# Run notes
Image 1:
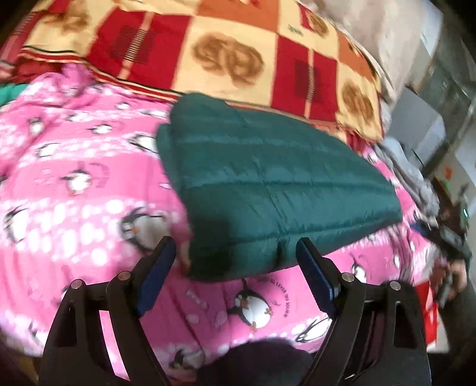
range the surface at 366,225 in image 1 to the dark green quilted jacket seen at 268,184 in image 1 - 15.4 centimetres
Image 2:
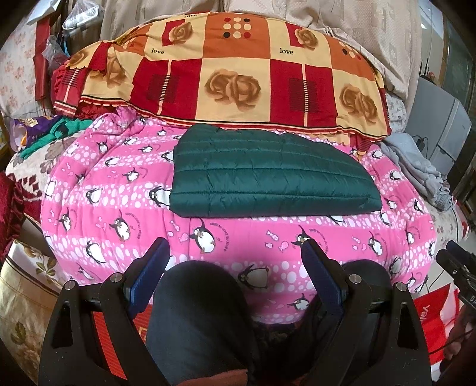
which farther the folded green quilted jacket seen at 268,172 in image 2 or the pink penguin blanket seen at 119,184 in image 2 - the pink penguin blanket
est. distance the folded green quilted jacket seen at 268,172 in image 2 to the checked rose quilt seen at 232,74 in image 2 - 50.4 centimetres
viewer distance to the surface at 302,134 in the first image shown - 22.5 centimetres
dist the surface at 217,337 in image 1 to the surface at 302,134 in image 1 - 25.5 centimetres
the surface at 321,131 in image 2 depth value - 63.0 centimetres
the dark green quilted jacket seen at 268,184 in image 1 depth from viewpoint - 15.1 centimetres
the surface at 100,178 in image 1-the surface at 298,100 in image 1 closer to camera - the surface at 100,178 in image 1
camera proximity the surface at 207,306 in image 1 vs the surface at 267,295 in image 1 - the surface at 207,306 in image 1
